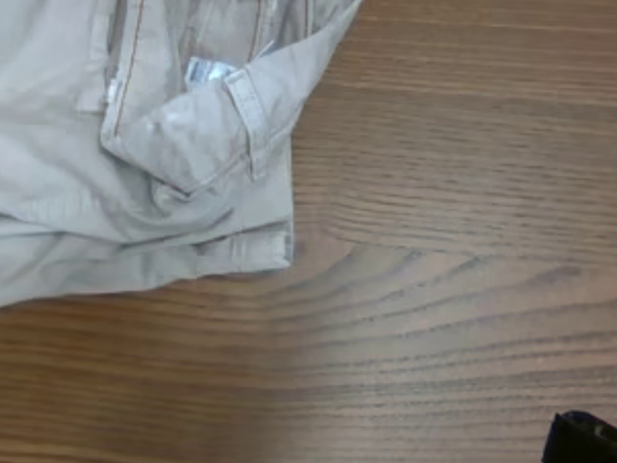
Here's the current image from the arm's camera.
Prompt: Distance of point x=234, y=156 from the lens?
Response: The depth is 0.300 m.

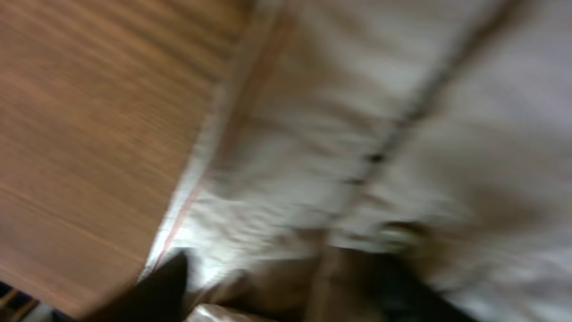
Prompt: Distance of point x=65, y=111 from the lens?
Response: The depth is 0.117 m.

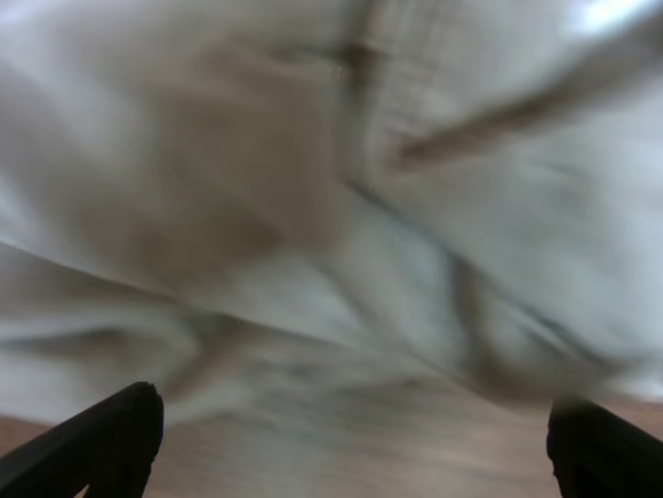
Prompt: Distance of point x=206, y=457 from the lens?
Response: The depth is 0.165 m.

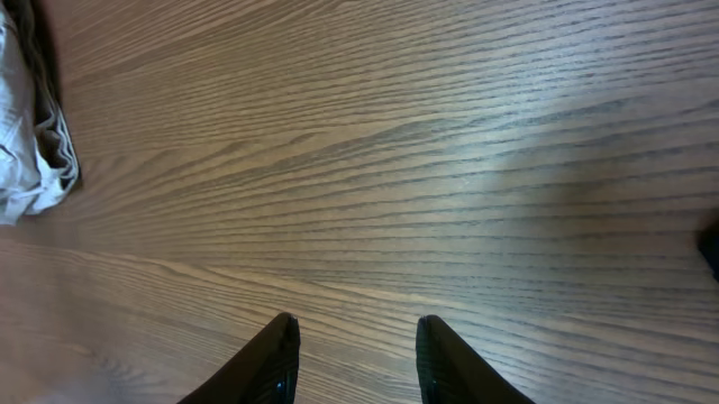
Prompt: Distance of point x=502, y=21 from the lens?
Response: The depth is 0.197 m.

